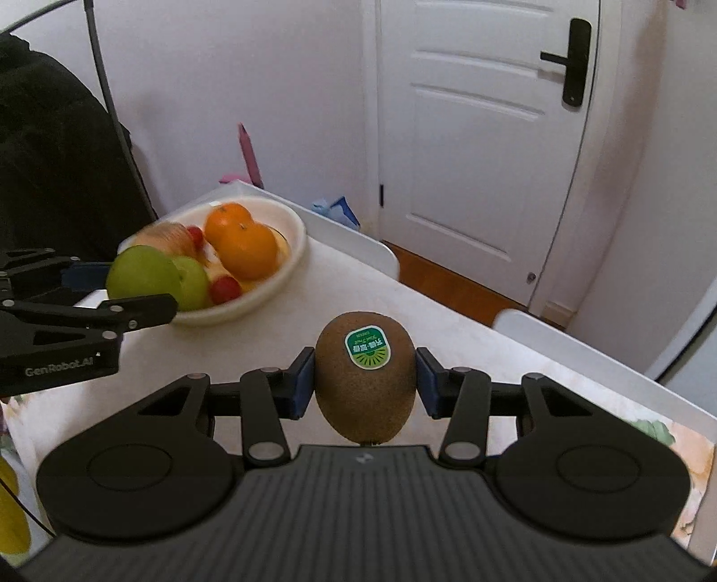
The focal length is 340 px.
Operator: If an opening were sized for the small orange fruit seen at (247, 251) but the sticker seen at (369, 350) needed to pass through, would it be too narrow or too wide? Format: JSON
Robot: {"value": "too wide"}
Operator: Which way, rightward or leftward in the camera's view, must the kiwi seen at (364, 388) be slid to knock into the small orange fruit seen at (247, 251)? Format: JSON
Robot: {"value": "leftward"}
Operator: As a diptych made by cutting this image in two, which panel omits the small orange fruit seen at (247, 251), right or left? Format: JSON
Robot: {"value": "right"}
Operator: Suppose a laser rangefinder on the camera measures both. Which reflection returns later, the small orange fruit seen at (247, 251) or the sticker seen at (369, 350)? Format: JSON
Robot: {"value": "the small orange fruit"}
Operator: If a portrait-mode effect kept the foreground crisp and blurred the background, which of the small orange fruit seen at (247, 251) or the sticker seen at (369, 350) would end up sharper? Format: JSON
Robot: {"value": "the sticker"}
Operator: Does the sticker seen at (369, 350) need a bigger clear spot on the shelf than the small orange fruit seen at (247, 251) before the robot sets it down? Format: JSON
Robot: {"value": "no"}
